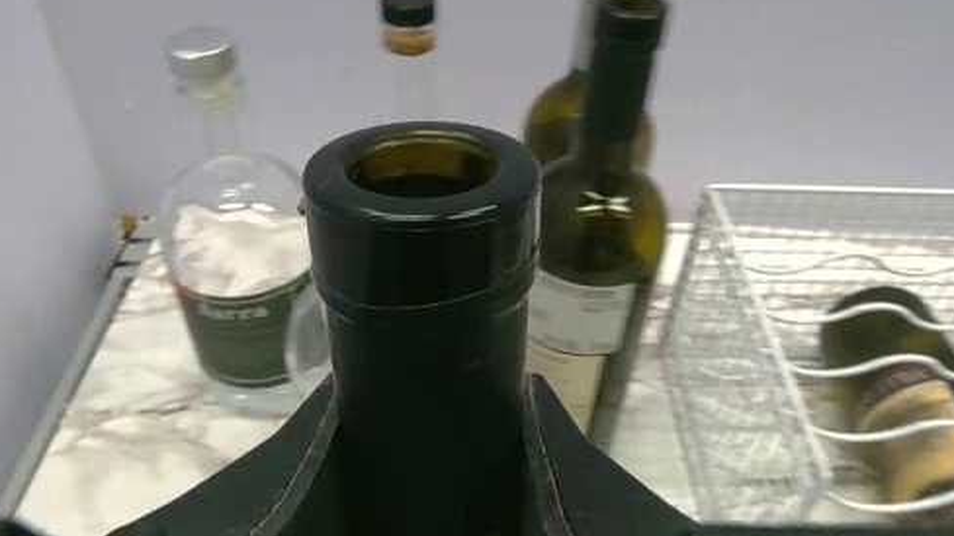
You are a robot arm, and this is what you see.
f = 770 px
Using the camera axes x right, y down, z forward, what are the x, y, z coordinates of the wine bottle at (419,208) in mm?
(-6, -9, 84)
